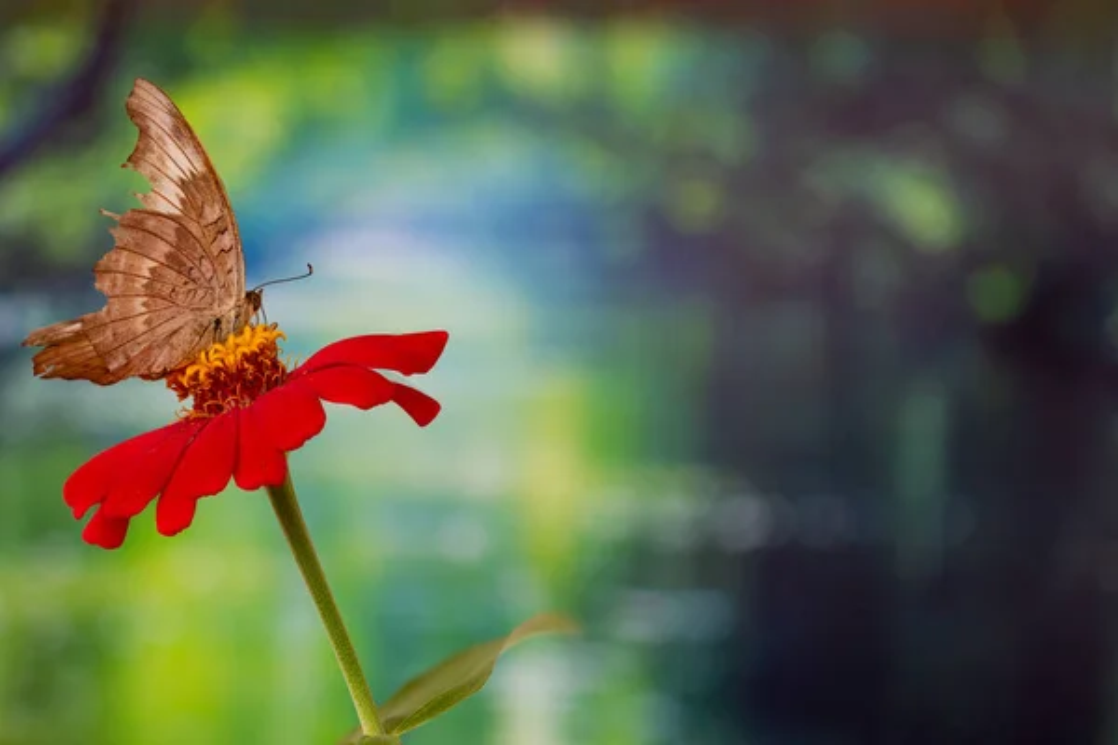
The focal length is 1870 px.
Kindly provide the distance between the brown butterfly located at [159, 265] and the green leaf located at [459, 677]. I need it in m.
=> 0.081 m
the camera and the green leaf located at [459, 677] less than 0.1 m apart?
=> No
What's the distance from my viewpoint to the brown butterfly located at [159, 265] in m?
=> 0.293 m
